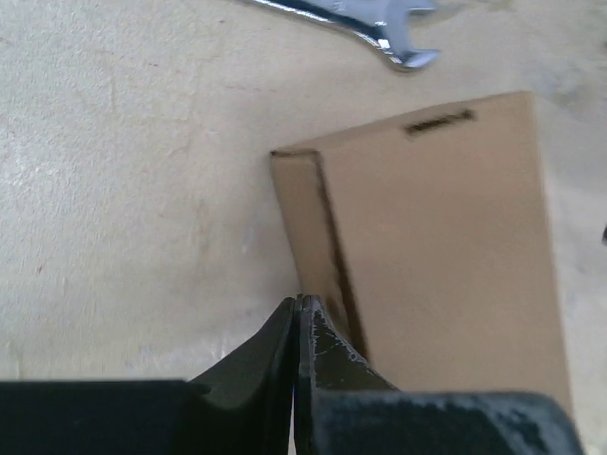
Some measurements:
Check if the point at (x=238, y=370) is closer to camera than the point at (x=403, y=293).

Yep

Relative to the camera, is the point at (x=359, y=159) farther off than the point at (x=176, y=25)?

Nope

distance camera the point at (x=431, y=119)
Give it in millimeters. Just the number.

139

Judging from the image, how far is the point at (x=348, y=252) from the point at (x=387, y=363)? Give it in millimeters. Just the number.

43

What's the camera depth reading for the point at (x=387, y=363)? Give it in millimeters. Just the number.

144

